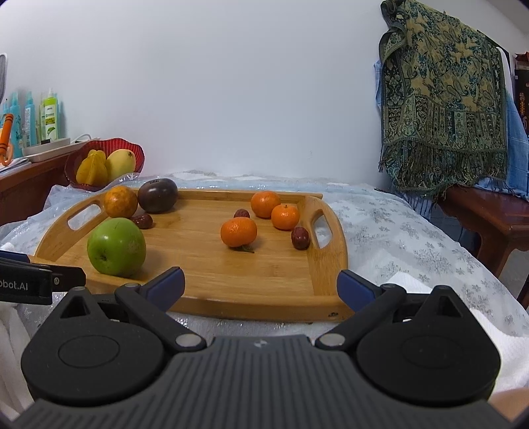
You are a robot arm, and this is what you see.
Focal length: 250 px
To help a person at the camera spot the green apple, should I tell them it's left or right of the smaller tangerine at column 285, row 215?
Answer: left
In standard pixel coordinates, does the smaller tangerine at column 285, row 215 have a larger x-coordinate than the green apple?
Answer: yes
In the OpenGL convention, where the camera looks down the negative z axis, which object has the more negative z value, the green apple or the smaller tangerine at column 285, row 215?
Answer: the smaller tangerine
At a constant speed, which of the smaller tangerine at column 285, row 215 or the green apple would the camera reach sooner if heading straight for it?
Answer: the green apple
